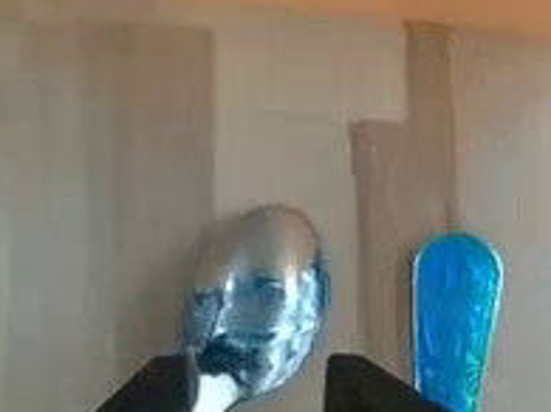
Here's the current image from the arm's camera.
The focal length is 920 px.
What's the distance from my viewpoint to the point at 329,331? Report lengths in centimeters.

20.1 centimeters

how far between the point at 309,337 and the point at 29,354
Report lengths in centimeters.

5.9 centimeters

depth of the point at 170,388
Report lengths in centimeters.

9.3 centimeters

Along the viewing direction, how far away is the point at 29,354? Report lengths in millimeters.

187 millimeters

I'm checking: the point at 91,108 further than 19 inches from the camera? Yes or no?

no

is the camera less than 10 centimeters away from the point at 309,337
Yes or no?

no

